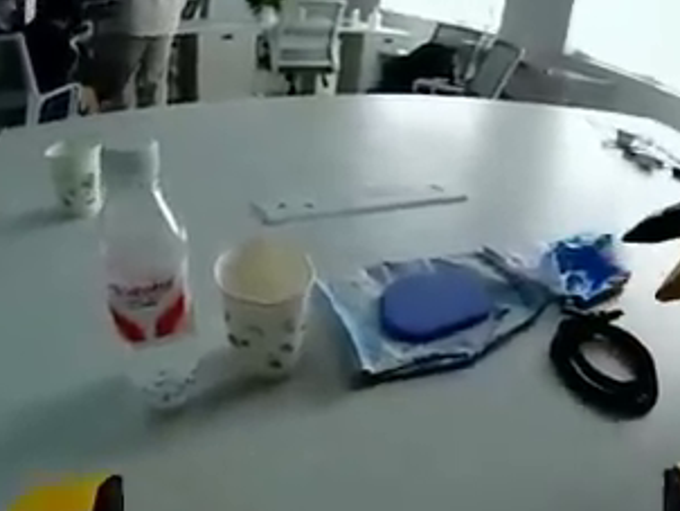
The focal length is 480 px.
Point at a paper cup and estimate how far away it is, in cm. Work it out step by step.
Pixel: (264, 278)
Endpoints: (264, 239), (264, 374)
Size in the image = 374 - 239 = 135 px
Actual size ≈ 9.6 cm
Depth = focal length · actual size / size in the image = 480 · 9.6 / 135 = 34.1 cm
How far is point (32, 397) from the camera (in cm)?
27.3
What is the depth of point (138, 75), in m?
2.27
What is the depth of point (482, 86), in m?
2.14
